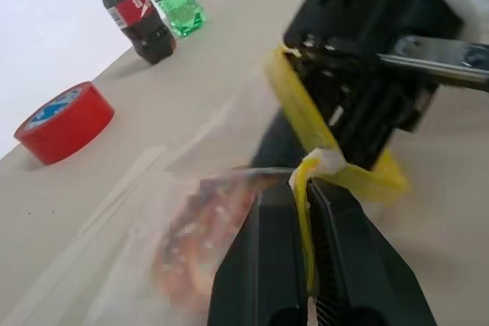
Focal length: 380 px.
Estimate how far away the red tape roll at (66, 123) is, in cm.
45.2
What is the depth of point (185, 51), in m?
0.559
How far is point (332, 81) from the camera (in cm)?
14.1
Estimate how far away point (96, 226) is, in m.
0.293
